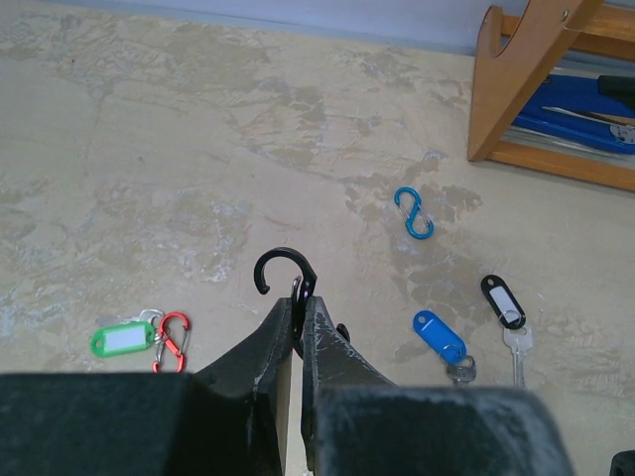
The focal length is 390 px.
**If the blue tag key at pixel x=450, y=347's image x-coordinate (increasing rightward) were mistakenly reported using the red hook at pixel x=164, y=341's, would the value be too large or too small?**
too small

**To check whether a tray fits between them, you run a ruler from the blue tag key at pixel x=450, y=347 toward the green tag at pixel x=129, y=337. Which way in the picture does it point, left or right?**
left

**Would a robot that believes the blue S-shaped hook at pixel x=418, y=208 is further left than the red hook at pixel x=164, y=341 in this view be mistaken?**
yes

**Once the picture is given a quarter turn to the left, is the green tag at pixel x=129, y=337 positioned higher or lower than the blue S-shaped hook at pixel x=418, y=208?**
lower

